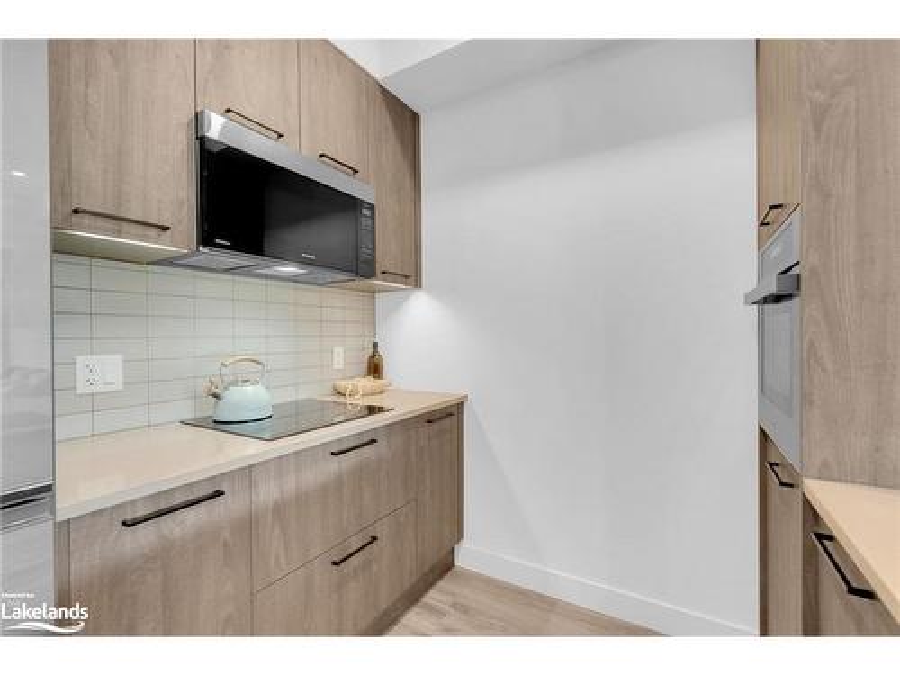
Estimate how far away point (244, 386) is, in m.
1.337
